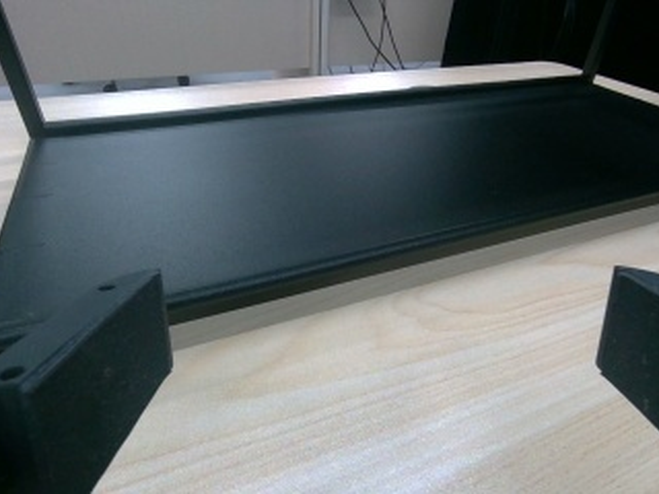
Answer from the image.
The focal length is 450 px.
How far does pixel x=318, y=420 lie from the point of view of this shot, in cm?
That's 17.4 cm.
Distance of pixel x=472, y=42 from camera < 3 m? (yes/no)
Yes.
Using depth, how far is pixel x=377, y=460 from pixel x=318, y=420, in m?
0.027 m
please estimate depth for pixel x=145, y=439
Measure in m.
Its depth is about 0.164 m.
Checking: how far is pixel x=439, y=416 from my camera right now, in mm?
175 mm.
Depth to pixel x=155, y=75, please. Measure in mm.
Approximately 1425 mm.
